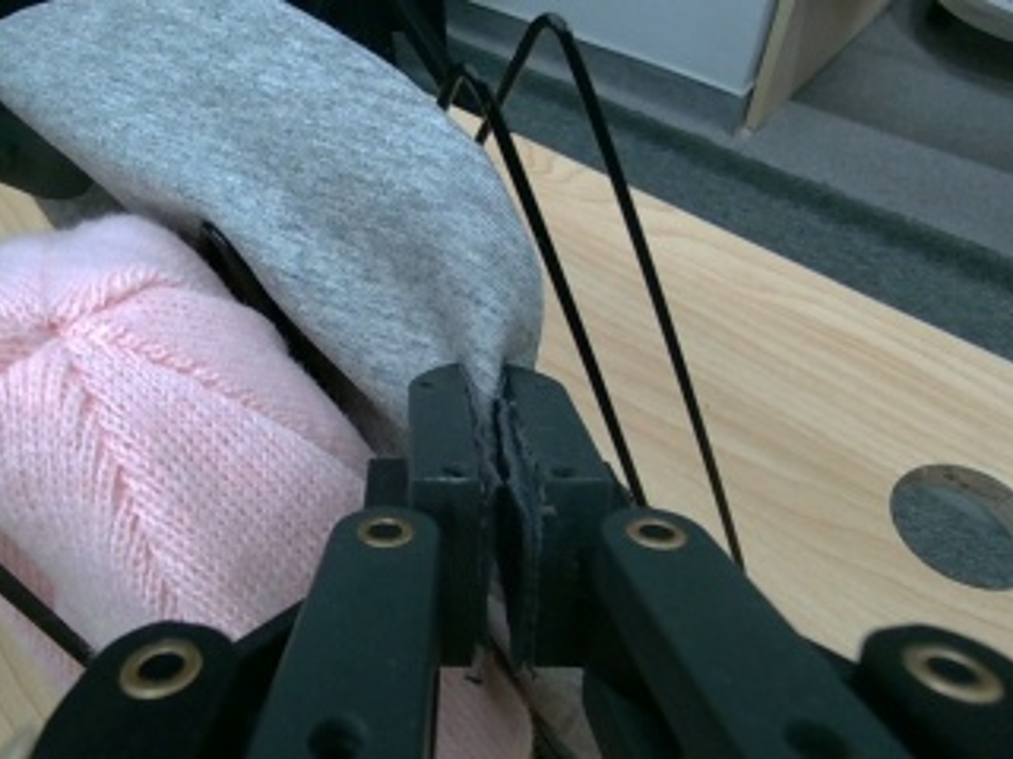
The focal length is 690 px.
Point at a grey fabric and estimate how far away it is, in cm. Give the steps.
Pixel: (406, 279)
Edge pixels: (222, 230), (374, 60)
Size in pixels = sqrt((374 - 222)^2 + (230 - 60)^2) = 228 px
Actual size: about 4.0 cm
Depth = focal length * actual size / size in pixels = 690 * 4.0 / 228 = 12.1 cm
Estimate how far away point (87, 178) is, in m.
0.177
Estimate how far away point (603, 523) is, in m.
0.073
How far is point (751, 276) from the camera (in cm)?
33.2
